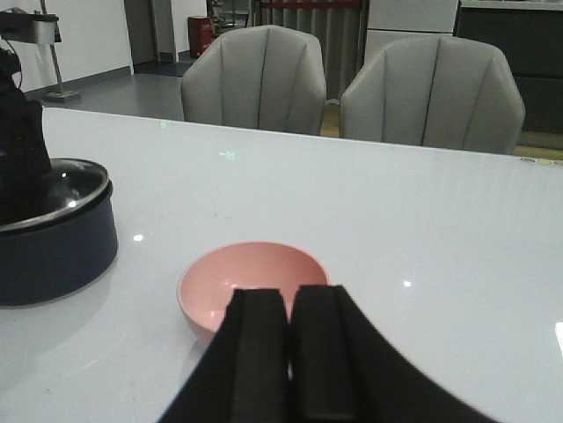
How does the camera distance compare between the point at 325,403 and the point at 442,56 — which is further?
the point at 442,56

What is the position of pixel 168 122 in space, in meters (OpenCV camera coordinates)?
(-0.257, -0.183, 1.011)

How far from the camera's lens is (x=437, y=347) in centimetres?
39.8

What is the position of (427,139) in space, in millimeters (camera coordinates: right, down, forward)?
(438, -181, 1278)

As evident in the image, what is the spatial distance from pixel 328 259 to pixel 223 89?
103.7cm

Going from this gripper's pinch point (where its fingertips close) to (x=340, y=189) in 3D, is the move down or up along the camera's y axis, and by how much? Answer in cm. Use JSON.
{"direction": "up", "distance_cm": 5.1}

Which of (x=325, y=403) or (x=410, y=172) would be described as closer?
(x=325, y=403)

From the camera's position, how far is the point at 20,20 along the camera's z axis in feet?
1.329

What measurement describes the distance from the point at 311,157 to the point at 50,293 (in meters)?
0.516

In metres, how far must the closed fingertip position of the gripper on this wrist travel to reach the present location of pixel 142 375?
0.297

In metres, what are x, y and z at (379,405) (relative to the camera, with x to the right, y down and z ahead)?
(0.016, 0.032, 0.069)

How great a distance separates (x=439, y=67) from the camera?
1240 mm

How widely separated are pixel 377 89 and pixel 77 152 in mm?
816

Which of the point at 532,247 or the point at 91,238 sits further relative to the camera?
the point at 532,247

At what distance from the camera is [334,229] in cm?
58.7

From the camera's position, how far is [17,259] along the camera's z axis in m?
0.411

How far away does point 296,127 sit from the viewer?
1.356 meters

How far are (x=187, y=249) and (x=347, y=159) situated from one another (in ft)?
1.306

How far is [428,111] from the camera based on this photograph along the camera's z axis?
126.3 centimetres

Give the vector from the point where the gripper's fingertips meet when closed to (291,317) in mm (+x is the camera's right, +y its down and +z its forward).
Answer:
(0, -5, -14)

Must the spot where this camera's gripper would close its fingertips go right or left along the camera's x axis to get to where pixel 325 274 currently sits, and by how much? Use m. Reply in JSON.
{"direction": "right", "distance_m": 0.042}

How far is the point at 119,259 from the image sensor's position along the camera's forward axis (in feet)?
1.684

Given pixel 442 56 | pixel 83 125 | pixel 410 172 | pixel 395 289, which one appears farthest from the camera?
pixel 442 56

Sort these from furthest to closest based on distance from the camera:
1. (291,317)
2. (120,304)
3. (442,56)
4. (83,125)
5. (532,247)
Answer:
(442,56) → (83,125) → (532,247) → (120,304) → (291,317)

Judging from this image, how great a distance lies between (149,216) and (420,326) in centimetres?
38.5

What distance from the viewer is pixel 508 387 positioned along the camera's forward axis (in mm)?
361

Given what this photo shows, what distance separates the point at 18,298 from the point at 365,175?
538 mm
